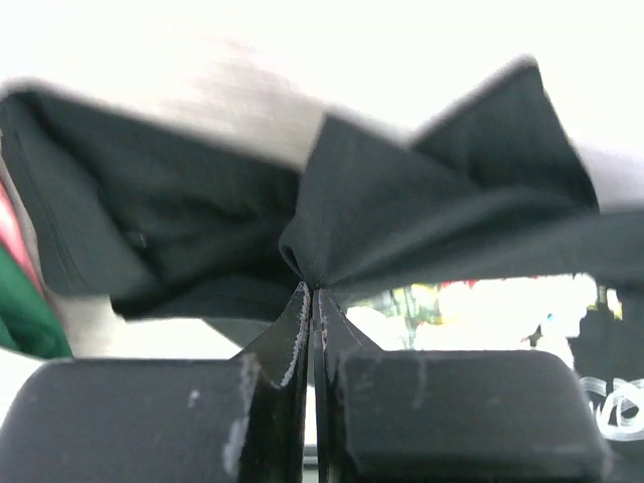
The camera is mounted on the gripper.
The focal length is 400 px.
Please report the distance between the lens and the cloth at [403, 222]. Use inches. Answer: 9.5
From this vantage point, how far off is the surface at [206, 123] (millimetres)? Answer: 236
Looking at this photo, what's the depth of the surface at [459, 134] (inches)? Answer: 10.4
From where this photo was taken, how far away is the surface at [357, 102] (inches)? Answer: 9.7
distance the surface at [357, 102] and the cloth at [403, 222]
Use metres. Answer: 0.081
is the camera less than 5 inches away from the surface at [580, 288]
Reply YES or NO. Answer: NO
